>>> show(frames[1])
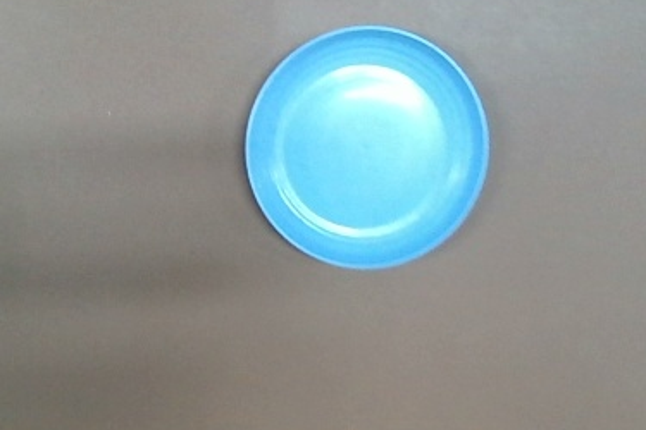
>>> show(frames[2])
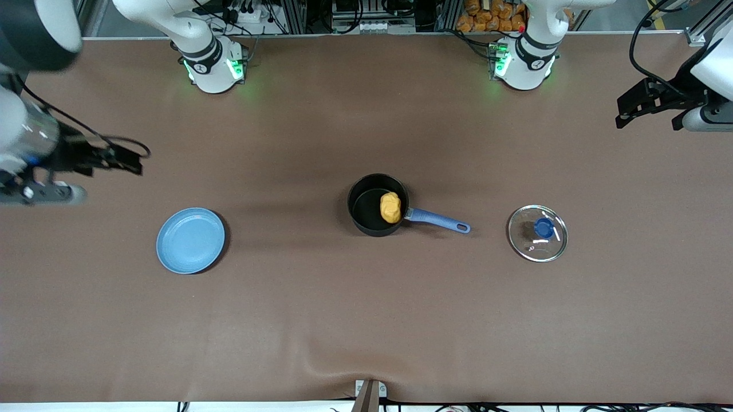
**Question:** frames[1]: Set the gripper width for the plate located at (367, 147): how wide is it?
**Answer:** 7.9 inches.

